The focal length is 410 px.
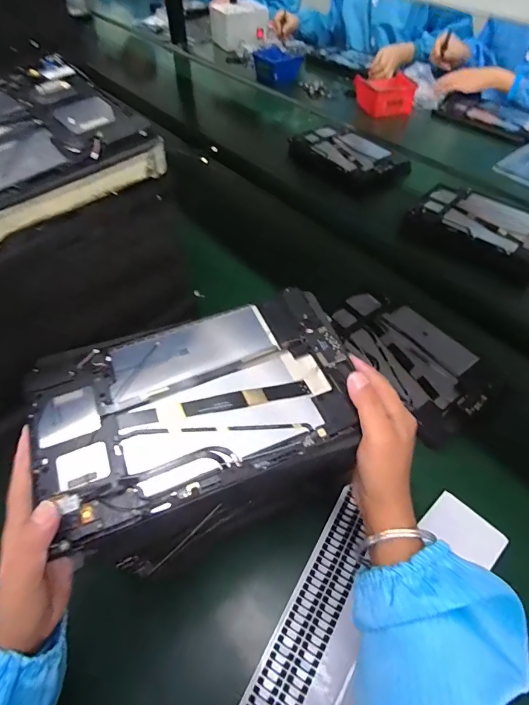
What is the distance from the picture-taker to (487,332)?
772 mm

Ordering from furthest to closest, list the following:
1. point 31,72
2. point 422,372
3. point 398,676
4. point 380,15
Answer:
point 380,15 > point 422,372 > point 31,72 > point 398,676

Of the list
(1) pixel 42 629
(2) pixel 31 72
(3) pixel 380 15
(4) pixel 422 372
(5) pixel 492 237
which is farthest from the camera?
(3) pixel 380 15

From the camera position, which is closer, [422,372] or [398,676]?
[398,676]

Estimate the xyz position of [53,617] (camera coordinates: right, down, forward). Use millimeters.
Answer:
(-141, 177, 277)

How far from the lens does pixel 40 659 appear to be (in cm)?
25.8

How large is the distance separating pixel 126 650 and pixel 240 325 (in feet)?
1.188

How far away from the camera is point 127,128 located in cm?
31.0

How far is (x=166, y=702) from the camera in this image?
41.9 centimetres

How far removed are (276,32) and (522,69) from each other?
30.28 inches

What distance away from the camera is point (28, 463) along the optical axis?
11.36 inches

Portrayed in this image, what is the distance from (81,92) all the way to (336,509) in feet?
1.489

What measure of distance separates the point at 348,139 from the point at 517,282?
49.9 cm

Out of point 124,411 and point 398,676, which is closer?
point 398,676

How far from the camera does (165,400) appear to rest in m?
0.314

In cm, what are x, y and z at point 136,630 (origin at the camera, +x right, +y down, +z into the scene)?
(-13.6, 29.5, 43.9)

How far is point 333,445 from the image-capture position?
291 mm

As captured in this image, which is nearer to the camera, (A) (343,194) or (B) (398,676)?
(B) (398,676)

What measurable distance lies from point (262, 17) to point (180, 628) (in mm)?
1654

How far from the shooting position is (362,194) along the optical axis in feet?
2.811

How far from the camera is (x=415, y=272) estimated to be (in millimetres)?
859

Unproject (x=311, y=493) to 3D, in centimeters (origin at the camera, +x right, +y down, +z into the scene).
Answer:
(5.5, 16.6, 48.8)

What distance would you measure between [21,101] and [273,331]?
269mm
